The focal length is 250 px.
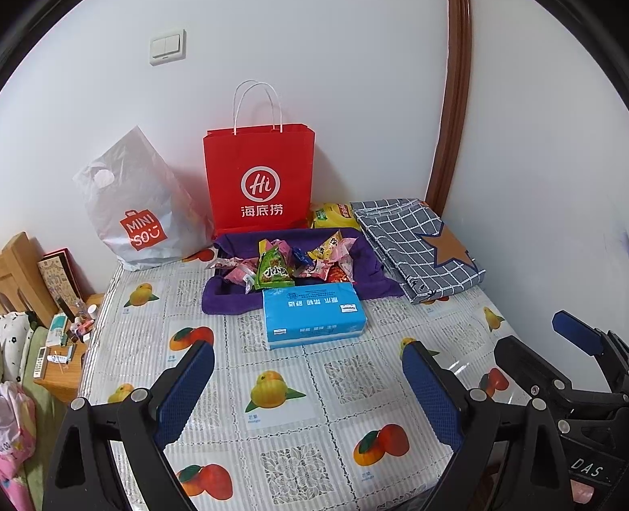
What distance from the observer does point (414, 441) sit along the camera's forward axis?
0.253m

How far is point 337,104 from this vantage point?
1.773 feet

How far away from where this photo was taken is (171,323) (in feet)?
1.265

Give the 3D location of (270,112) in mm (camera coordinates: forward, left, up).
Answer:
(515, 101, 344)

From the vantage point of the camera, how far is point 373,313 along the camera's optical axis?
0.447 metres

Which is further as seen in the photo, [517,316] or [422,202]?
[422,202]

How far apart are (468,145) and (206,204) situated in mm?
787

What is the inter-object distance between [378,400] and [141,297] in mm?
488

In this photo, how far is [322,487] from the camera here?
203 mm

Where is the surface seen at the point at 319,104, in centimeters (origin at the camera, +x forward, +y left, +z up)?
(53.3, -1.4, 37.4)

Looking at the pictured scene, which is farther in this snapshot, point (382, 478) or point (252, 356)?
point (252, 356)

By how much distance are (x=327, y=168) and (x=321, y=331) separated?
0.458 meters

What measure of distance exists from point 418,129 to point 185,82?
0.645 m

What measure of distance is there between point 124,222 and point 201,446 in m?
0.455

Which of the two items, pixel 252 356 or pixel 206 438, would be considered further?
pixel 252 356

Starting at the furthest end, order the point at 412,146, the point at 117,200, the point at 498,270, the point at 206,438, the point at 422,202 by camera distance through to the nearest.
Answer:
1. the point at 422,202
2. the point at 412,146
3. the point at 498,270
4. the point at 117,200
5. the point at 206,438

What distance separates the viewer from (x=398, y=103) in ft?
1.874

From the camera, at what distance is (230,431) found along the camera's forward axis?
0.827ft

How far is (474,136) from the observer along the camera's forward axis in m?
0.571

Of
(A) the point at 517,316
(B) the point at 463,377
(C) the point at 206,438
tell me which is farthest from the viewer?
(A) the point at 517,316

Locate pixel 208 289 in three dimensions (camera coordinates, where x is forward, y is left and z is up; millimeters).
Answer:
(413, 190, -58)

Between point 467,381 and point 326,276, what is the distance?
33.1cm

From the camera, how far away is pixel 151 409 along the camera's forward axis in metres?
0.056
